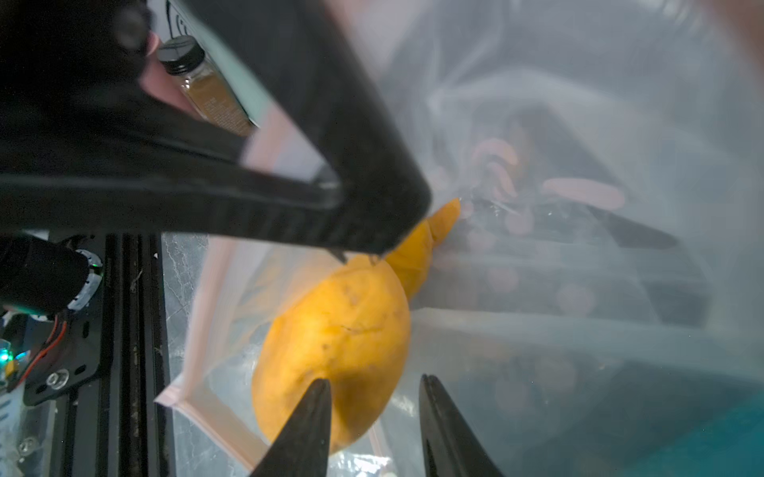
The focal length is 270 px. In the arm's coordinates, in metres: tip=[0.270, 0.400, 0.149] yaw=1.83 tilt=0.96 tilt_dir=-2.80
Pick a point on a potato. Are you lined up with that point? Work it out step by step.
Potato: pixel (339, 330)
Going straight down, the gripper lands at: (377, 389)
Gap right in the picture ~ -0.013 m
Gap up in the picture ~ 0.017 m
Picture right, in the arm's axes = (cos(yaw), sin(yaw)) = (cos(1.83), sin(1.83)) = (-0.256, 0.967)
Picture up, in the arm's axes = (-sin(yaw), cos(yaw)) = (-0.967, -0.256)
Move = gap right * picture right + gap up * picture up = -0.013 * (-0.256, 0.967) + 0.017 * (-0.967, -0.256) = (-0.013, -0.017) m
Target = tip + move = (0.270, 0.400) + (-0.013, -0.017) = (0.257, 0.383) m
Length of the move = sqrt((-0.013)**2 + (-0.017)**2) = 0.021 m
Lined up (within 0.02 m)? 0.021 >= 0.02, so no
